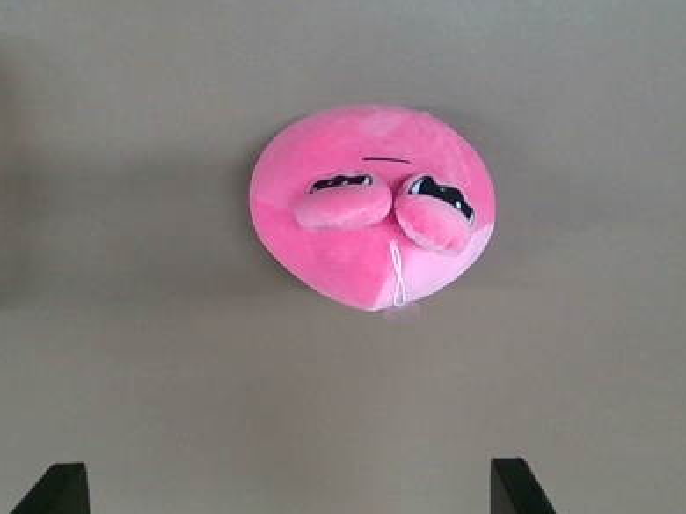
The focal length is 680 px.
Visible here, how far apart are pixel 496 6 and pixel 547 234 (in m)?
0.202

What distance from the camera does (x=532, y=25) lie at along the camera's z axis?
55.6 cm

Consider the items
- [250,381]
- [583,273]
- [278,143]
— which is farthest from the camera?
[250,381]

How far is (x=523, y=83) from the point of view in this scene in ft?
1.868

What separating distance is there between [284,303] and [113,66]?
25.9 cm

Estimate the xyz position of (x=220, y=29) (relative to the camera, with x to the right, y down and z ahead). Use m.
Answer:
(-0.103, -0.192, 0.565)

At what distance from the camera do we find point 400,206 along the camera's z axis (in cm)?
43.6

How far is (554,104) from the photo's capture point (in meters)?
0.574

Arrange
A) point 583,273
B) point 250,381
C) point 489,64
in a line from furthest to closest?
point 250,381, point 583,273, point 489,64

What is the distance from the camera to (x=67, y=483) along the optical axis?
14.2 centimetres

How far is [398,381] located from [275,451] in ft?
0.469

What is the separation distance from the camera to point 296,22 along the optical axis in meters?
0.561

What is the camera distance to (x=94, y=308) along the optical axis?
2.109 feet

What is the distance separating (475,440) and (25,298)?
0.452 meters

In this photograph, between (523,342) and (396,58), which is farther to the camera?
(523,342)

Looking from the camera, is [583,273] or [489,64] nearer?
[489,64]

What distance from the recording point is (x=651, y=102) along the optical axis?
57.0 cm

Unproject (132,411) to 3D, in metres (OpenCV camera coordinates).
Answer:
(-0.207, 0.151, 0.673)

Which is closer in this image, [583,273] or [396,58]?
[396,58]

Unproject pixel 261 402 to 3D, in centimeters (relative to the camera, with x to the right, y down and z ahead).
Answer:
(-7.9, 14.0, 66.5)

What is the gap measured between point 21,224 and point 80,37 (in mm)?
180

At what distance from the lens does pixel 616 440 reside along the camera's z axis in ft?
2.174

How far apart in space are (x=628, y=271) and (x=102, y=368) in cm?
50.0
